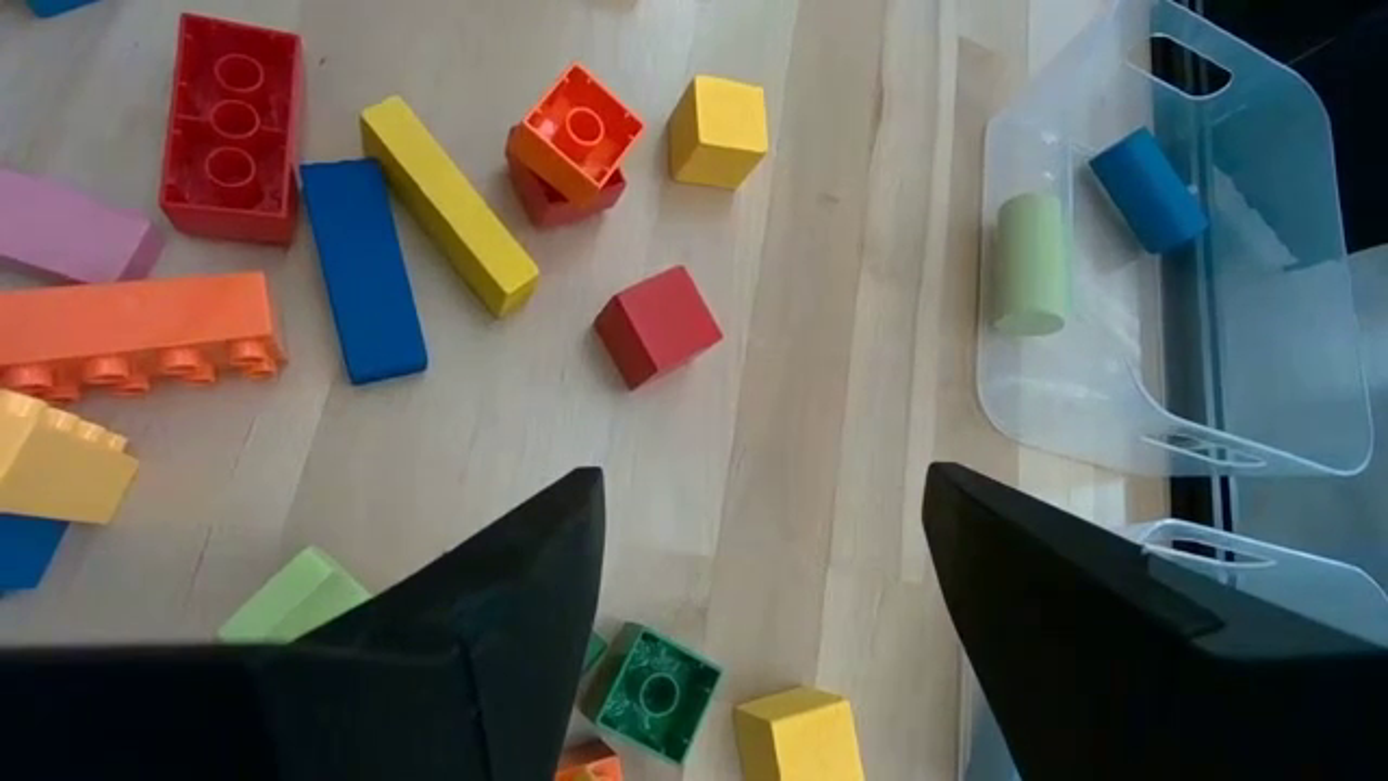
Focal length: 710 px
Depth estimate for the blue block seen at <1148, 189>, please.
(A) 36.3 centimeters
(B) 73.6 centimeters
A
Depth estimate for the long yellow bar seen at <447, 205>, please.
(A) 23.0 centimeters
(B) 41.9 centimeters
A
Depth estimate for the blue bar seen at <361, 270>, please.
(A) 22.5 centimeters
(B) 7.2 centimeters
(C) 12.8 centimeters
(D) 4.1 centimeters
A
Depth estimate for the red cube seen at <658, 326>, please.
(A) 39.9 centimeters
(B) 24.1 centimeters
B
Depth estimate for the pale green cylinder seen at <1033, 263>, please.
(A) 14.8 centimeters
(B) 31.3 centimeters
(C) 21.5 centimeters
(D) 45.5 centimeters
B
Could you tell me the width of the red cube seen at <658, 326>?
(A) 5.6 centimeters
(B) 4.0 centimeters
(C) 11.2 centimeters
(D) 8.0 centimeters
B
